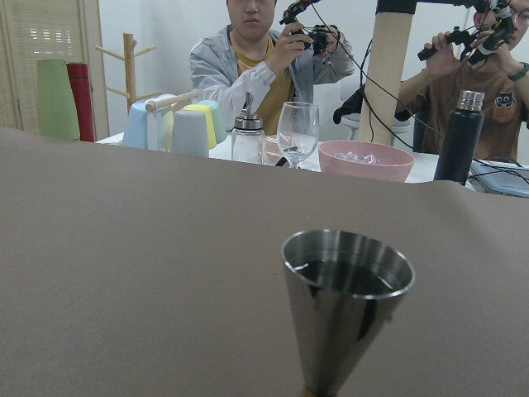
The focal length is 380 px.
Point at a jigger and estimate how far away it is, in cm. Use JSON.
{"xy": [348, 280], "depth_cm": 15.6}
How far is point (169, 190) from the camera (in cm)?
49.9
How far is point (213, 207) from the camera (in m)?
0.461
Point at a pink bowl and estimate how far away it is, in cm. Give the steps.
Pixel: (393, 173)
Opposite edges: (318, 154), (412, 165)
Span in pixels = sqrt((412 - 318)^2 + (165 - 154)^2) = 95 px
Actual span ≈ 17.8 cm
Distance = focal length * actual span / span in pixels = 380 * 17.8 / 95 = 71.2 cm
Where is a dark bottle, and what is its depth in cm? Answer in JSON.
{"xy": [465, 121], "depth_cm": 83.3}
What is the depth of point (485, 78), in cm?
143.8
